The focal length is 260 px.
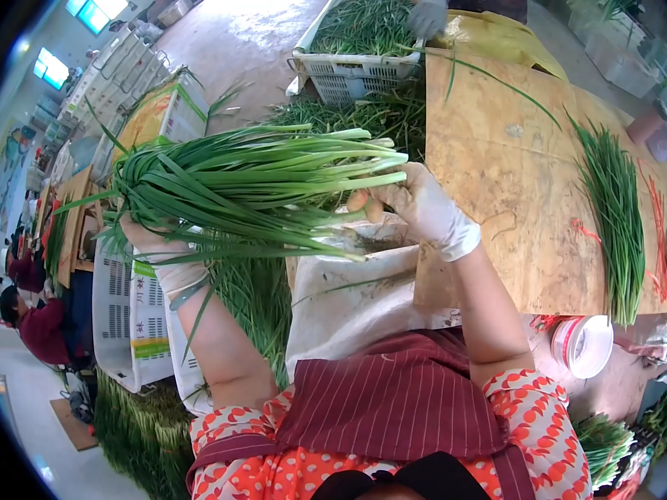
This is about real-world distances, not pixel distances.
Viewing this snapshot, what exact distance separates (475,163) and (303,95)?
0.99 metres

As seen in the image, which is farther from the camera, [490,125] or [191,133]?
[191,133]

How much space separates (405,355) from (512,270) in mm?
231

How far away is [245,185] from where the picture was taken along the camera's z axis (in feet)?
0.73

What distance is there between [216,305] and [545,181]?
0.57m

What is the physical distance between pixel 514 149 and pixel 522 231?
0.16 meters

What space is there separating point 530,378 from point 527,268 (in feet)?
0.69

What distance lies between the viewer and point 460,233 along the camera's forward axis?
0.22 metres

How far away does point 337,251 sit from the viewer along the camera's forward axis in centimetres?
27.6

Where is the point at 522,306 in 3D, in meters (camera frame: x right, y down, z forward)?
(0.298, 0.091, 0.318)

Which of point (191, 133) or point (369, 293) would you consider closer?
point (369, 293)

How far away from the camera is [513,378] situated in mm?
189

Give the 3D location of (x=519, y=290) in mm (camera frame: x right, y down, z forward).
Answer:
(292, 65, 324)

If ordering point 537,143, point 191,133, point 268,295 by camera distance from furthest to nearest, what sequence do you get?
point 191,133, point 268,295, point 537,143

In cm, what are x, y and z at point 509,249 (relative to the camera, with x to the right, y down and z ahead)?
(28.0, 0.0, 34.0)

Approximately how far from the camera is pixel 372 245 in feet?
1.61

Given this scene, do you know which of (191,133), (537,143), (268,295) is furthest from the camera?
(191,133)

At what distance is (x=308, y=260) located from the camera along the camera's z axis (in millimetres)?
469

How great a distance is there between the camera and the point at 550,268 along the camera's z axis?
0.31 meters

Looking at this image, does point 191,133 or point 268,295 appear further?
point 191,133

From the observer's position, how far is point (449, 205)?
0.712 feet

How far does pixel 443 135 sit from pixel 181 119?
3.903 feet

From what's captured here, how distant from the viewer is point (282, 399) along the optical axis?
0.25 m
